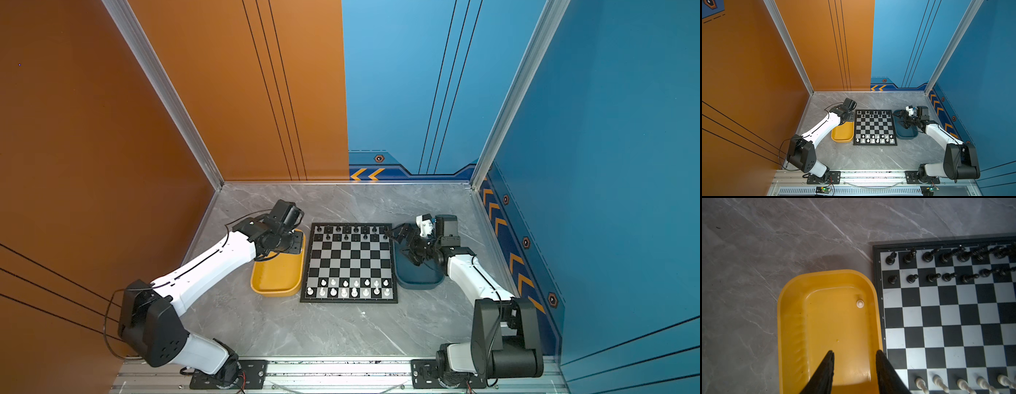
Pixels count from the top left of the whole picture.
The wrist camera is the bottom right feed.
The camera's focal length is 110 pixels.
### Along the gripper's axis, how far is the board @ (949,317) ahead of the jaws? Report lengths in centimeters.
10.5 centimeters.

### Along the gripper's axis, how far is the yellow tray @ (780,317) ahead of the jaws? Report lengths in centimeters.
8.3 centimeters.

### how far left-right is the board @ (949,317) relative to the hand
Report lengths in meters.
Right: 0.182 meters.

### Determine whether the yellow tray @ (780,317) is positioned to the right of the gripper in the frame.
No.

